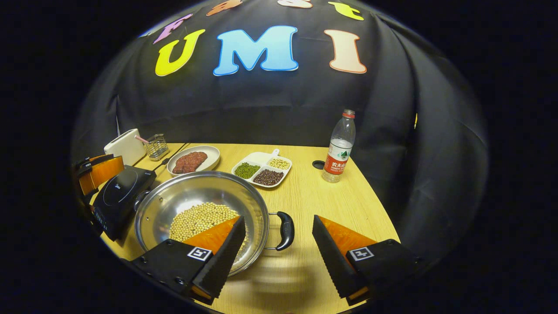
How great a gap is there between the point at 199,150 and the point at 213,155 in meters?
0.083

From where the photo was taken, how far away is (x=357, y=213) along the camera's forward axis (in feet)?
0.936

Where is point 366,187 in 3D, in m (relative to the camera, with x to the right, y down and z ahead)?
(0.269, 0.093, 0.369)

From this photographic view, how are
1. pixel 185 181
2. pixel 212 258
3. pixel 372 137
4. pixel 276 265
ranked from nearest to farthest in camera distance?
pixel 212 258 < pixel 276 265 < pixel 185 181 < pixel 372 137

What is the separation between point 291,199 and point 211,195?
199 millimetres

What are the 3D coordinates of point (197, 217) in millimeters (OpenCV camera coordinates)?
(-182, 142, 247)

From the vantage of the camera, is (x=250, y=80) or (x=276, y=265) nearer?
(x=276, y=265)

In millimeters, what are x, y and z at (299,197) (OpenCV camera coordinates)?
(49, 107, 343)

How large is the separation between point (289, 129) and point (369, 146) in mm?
410

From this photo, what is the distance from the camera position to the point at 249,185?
275mm

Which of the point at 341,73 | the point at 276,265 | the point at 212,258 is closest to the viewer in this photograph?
the point at 212,258

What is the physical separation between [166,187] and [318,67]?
2.243ft

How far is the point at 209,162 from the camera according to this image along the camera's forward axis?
18.19 inches

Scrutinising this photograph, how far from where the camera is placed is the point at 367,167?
650mm

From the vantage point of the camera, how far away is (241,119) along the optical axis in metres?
0.574

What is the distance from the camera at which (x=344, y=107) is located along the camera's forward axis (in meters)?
0.520

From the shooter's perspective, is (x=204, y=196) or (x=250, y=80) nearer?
(x=204, y=196)

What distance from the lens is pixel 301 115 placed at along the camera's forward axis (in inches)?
21.88

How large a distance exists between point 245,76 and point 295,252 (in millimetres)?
665

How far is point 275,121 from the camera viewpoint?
1.882 feet

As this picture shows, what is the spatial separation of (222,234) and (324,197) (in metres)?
0.297

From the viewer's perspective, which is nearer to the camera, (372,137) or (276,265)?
(276,265)
